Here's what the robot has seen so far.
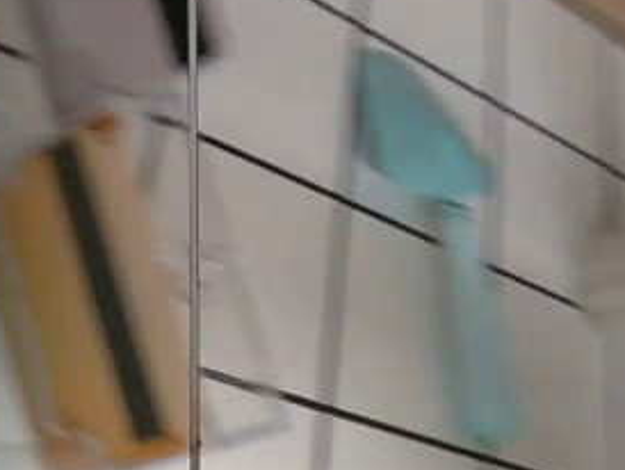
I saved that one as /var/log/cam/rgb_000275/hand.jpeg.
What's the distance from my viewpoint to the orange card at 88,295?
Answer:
~24.2 cm
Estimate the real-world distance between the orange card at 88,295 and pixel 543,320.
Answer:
~31.4 cm
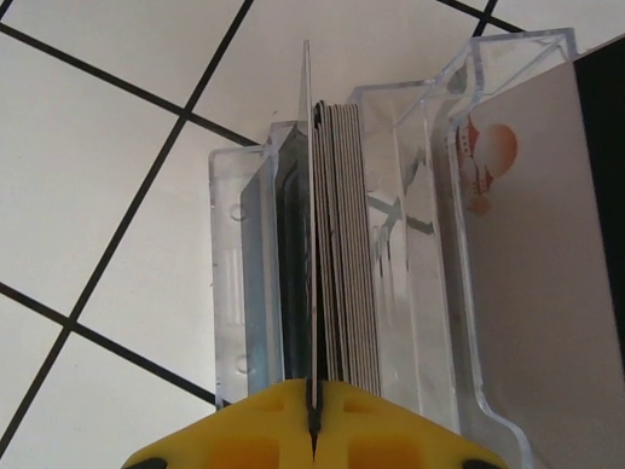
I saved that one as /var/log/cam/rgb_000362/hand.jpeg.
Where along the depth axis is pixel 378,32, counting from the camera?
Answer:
~21.3 cm
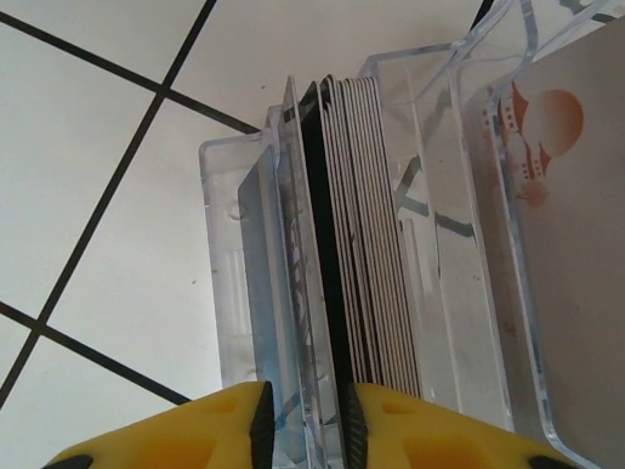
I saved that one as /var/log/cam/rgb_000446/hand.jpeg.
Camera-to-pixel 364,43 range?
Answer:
~18.6 cm
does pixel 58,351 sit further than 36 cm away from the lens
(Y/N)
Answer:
N
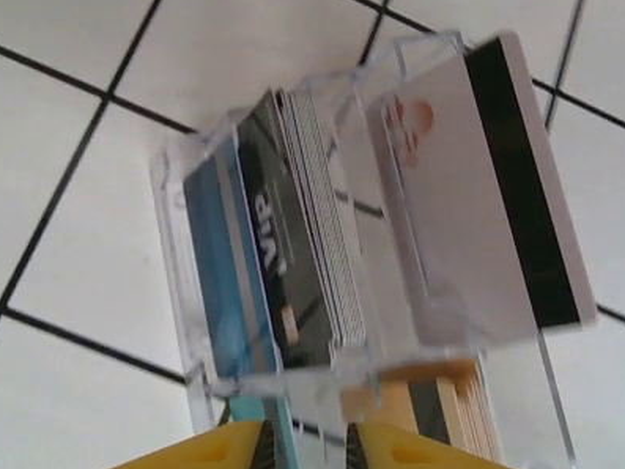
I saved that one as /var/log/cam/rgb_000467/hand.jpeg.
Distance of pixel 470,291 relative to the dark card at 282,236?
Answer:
~6.0 cm
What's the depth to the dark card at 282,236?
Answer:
~20.0 cm
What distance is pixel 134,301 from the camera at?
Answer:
~25.6 cm
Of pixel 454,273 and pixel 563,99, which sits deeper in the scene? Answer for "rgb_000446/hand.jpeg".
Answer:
pixel 454,273
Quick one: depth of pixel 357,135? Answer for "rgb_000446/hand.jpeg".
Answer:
~10.1 cm
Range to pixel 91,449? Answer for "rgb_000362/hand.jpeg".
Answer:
~18.6 cm
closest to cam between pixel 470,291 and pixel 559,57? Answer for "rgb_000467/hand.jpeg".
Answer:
pixel 470,291
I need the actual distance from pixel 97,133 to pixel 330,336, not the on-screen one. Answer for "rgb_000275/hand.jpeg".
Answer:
~18.4 cm
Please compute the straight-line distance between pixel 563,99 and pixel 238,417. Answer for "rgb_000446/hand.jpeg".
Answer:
~7.8 cm
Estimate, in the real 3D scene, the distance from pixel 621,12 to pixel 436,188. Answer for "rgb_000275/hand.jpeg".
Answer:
~28.1 cm
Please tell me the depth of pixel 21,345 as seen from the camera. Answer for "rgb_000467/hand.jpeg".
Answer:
~24.4 cm
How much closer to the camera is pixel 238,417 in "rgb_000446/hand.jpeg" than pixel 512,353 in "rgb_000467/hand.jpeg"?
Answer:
21.3 cm
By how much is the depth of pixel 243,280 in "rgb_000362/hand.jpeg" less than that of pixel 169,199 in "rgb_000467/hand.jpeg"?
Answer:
7.1 cm
